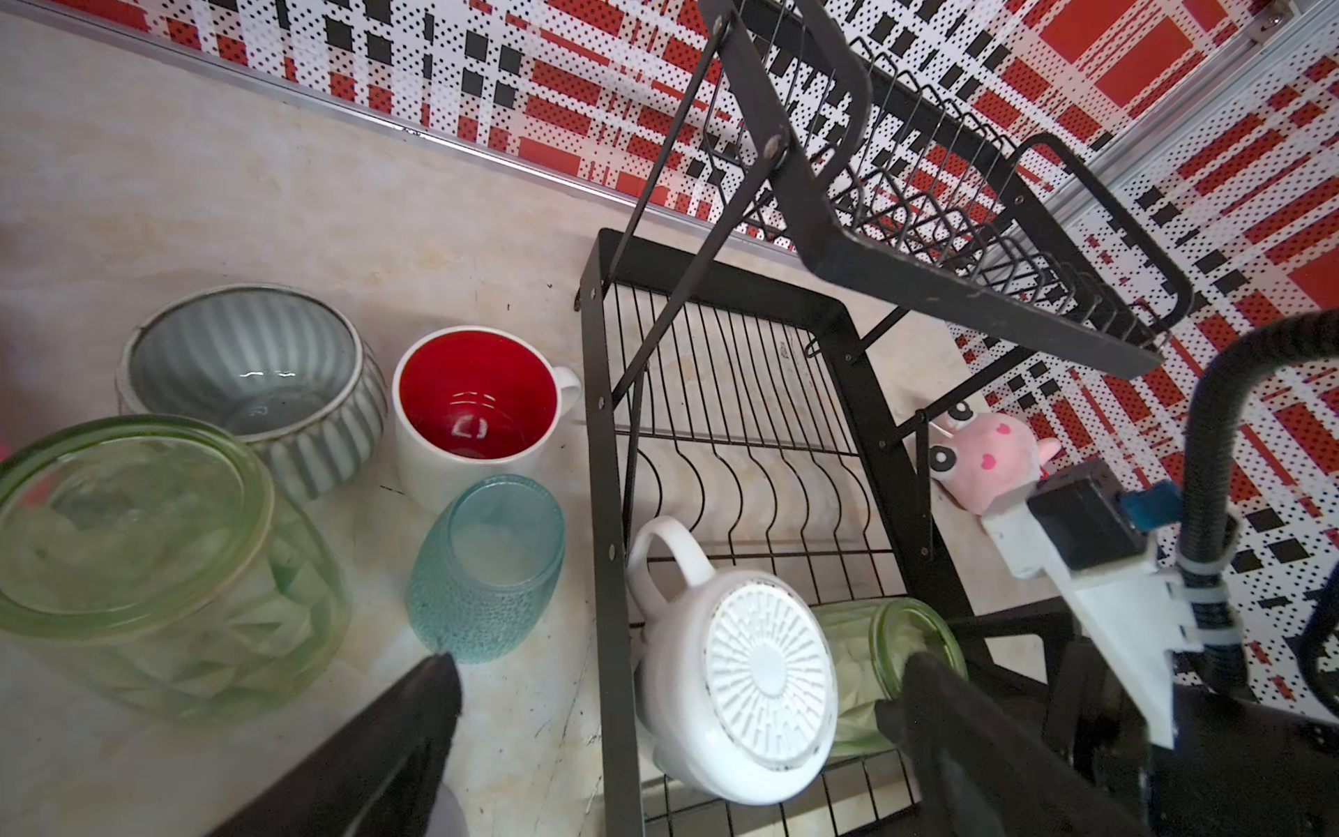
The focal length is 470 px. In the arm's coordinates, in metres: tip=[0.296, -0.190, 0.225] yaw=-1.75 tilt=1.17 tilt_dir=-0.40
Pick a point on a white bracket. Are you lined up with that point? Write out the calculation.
White bracket: at (1109, 602)
Where the gripper would land if it went straight down: (496, 750)
Offset right in the picture ≈ 0.179 m
Offset up in the picture ≈ 0.035 m
Picture right, in the arm's axes = (cos(yaw), sin(yaw)) = (cos(-1.75), sin(-1.75)) = (-0.178, -0.984)
Picture up, in the arm's axes = (-sin(yaw), cos(yaw)) = (0.984, -0.178)
Move = offset right * picture right + offset up * picture up = 0.179 * (-0.178, -0.984) + 0.035 * (0.984, -0.178) = (0.003, -0.182) m
New position = tip + move = (0.296, -0.190) + (0.003, -0.182) = (0.299, -0.372) m
Distance to move = sqrt(0.003^2 + (-0.182)^2) = 0.182 m
Lined up (within 0.02 m)? 0.182 >= 0.02, so no
